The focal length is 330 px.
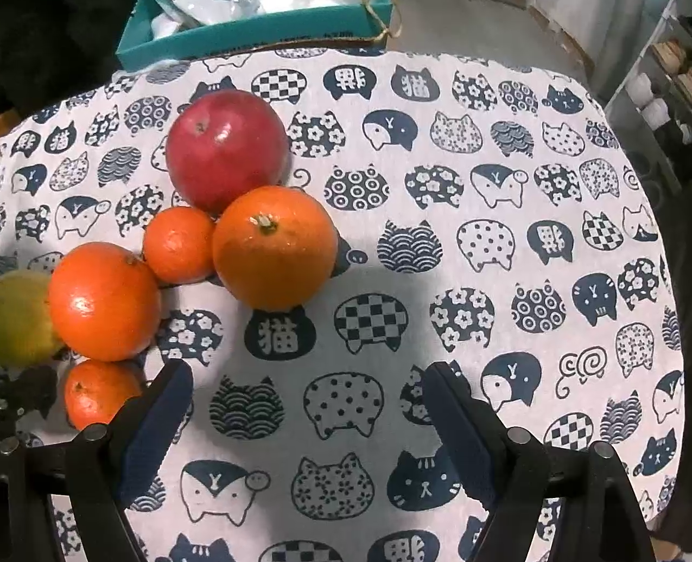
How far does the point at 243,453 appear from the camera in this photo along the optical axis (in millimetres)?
152

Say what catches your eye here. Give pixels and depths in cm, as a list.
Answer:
- teal box (261, 30): 30.2 cm

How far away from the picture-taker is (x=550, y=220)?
205 millimetres

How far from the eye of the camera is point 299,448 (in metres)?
0.156

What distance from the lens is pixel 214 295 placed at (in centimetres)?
18.2

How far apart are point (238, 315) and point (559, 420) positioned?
8.08 inches

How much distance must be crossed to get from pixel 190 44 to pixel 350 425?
0.417 metres

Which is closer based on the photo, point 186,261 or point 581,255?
point 186,261

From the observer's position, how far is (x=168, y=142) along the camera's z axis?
0.156 metres

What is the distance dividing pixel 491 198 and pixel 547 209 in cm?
4.7

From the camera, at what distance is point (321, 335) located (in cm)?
18.0

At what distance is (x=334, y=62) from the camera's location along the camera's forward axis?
217 millimetres

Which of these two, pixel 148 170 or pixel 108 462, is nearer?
pixel 108 462

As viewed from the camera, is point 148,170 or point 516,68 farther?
point 516,68

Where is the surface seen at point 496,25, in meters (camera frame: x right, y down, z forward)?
(0.639, -1.001, 0.944)

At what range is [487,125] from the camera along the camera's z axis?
0.739 feet

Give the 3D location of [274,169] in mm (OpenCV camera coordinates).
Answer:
(-38, -62, 175)

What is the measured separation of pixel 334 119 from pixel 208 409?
20.3 centimetres
